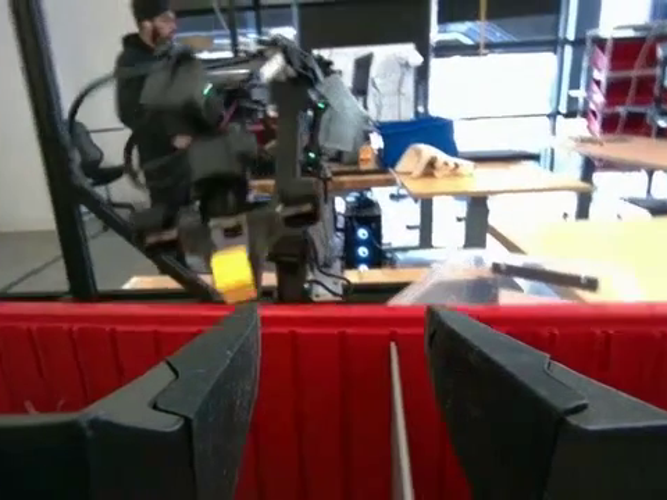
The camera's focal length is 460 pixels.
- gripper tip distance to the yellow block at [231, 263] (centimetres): 31
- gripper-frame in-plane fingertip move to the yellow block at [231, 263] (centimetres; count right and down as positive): [-8, 10]
